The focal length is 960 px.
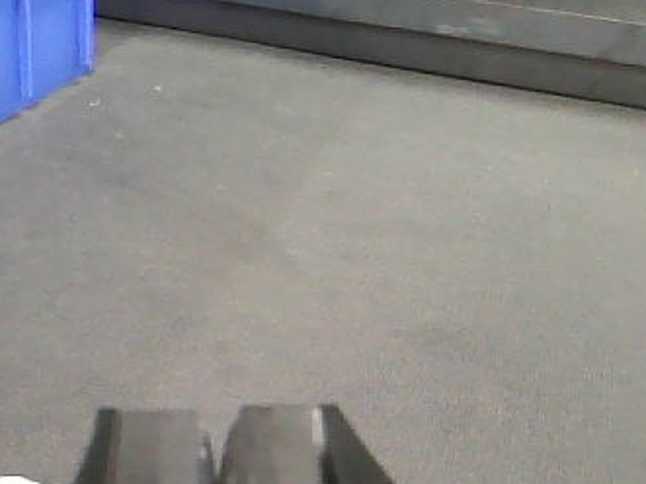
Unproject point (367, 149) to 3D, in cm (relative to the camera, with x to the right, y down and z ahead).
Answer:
(3.7, -7.7, 80.3)

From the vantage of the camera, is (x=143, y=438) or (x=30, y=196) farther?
(x=30, y=196)

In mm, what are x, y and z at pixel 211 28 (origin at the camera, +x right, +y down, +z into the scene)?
(-118, -229, 1023)

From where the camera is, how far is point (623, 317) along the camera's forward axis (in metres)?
0.61

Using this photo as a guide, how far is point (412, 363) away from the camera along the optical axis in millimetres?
551

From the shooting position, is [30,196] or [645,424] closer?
[645,424]

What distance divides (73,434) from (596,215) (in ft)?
1.41

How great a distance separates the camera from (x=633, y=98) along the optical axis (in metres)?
0.92

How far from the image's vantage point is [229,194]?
2.323 ft

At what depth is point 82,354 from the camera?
1.722 feet

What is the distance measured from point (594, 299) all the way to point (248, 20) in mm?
524

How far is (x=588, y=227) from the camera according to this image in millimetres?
713

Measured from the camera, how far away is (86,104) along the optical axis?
2.736 feet

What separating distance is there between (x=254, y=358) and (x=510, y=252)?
0.22 m

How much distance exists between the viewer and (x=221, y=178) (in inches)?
28.71

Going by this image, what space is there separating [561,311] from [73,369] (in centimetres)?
29.7

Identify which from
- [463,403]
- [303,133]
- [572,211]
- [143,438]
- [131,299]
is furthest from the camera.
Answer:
[303,133]

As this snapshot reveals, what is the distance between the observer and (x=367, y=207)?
0.71 meters

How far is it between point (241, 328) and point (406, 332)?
9.7 cm

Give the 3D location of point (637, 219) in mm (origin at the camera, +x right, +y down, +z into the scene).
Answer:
(223, -17, 731)

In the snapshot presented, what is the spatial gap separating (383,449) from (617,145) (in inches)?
18.13

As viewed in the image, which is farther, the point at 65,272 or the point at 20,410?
the point at 65,272

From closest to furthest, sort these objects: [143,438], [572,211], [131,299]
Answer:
[143,438] → [131,299] → [572,211]
